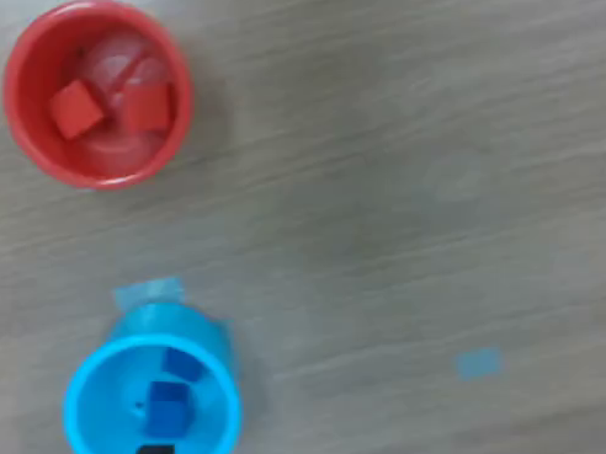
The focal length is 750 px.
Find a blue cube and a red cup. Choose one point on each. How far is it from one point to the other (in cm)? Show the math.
Blue cube: at (169, 407), depth ≈ 47.3 cm
Red cup: at (104, 43), depth ≈ 44.0 cm
Difference in the image plane ≈ 22.4 cm
Depth difference = 47.3 − 44.0 = 3.3 cm
Total distance = √(difference in the image plane² + depth difference²) = √(22.4² + 3.3²) = 22.6 cm
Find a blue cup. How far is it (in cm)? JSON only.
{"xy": [106, 400], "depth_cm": 48.1}
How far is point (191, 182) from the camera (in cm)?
46.9
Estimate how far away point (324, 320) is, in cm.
49.3
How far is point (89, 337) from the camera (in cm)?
49.6
